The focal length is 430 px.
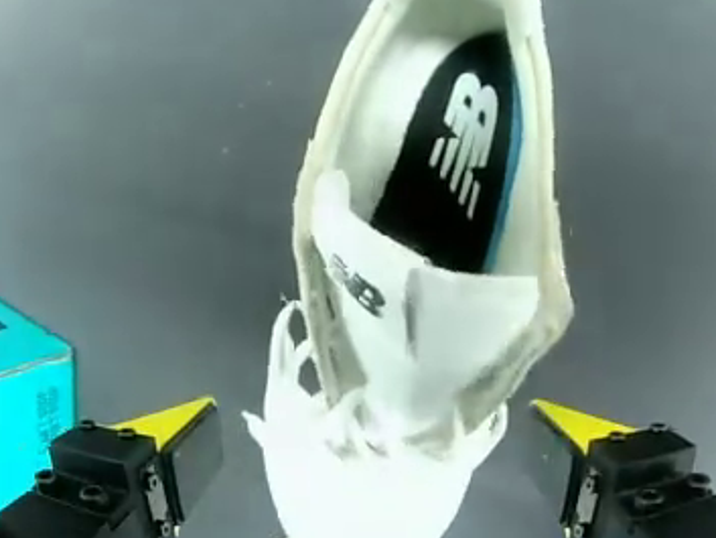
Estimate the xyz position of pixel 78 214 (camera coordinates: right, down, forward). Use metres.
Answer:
(-0.189, -0.034, 0.242)

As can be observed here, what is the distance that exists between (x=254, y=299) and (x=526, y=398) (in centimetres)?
15.7

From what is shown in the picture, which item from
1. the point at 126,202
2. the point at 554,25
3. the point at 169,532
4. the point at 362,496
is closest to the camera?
the point at 169,532

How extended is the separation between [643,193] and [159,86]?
0.968ft

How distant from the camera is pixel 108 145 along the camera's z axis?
23.7cm

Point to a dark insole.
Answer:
(461, 145)

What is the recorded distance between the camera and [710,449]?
7.70 inches

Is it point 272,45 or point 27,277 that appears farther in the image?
point 27,277

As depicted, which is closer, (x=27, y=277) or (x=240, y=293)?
(x=240, y=293)

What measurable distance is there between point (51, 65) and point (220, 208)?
205 millimetres

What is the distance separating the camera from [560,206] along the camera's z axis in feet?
0.669

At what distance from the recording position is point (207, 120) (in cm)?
22.6

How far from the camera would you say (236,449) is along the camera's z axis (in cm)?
23.5

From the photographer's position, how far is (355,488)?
15.8 centimetres

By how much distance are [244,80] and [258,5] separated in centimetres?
5.2

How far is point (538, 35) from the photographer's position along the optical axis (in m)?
0.114

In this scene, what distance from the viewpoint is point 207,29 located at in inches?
8.82

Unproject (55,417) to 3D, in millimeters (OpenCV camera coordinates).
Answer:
(-208, 104, 228)
